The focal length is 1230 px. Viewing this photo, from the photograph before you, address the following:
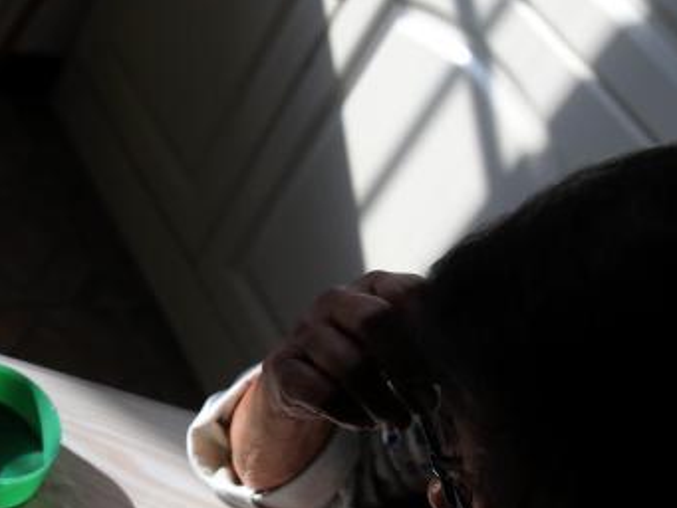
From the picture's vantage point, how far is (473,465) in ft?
2.87

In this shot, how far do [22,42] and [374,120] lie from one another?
108 cm

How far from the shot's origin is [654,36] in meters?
1.74

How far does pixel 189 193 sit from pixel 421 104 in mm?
655

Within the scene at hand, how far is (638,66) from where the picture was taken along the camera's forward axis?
1.74 meters

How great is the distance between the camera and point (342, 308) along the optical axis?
1065 millimetres

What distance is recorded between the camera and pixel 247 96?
92.3 inches

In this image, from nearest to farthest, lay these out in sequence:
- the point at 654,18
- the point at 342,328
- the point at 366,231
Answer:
1. the point at 342,328
2. the point at 654,18
3. the point at 366,231

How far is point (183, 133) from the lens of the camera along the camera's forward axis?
2508 mm

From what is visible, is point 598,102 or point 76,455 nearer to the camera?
point 76,455

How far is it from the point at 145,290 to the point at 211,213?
279 millimetres

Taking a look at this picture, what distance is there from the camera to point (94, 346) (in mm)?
2426

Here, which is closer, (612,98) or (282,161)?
(612,98)

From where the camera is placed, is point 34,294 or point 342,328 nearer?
point 342,328

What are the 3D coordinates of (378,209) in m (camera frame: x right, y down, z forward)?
(0.06, -0.07, 2.10)

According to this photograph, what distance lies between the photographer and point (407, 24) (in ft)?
6.68

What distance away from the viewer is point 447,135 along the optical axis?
1978 millimetres

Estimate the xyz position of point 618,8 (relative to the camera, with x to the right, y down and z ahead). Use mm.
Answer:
(371, -327, 1770)

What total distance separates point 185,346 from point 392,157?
27.3 inches

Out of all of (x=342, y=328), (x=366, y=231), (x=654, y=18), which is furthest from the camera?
(x=366, y=231)

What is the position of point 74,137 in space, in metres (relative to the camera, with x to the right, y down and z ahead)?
(-0.61, -0.27, 2.83)

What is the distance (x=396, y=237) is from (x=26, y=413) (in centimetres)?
110

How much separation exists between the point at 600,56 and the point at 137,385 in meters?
1.11
